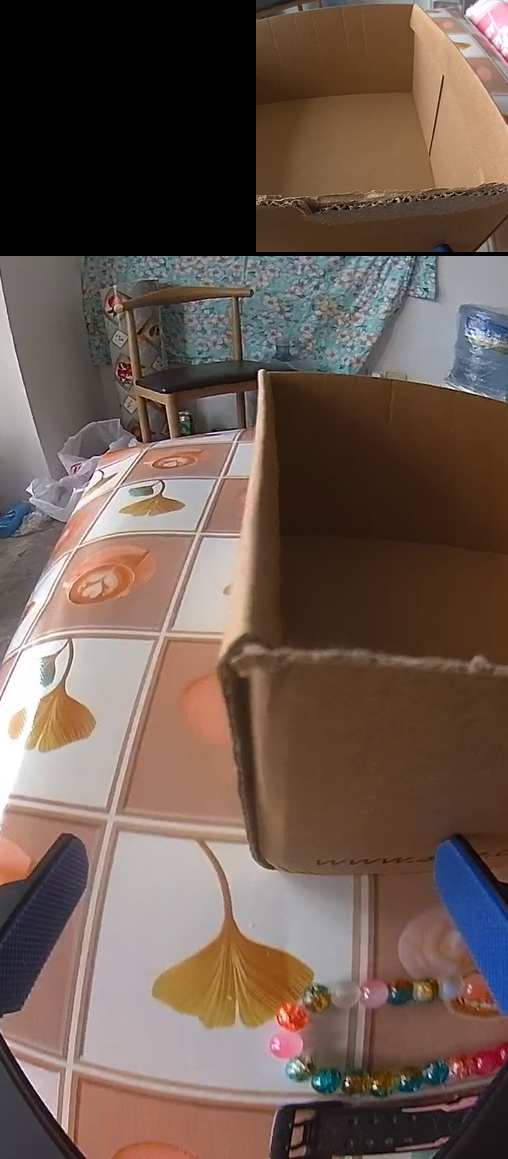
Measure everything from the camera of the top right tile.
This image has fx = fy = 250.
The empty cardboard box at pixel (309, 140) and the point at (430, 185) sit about 12.8 cm from each other.
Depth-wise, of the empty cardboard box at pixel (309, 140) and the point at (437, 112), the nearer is the point at (437, 112).
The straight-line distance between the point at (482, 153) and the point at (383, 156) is 12.2 cm.
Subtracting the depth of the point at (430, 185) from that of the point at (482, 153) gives -8.4 cm.
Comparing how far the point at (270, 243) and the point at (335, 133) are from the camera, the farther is the point at (335, 133).
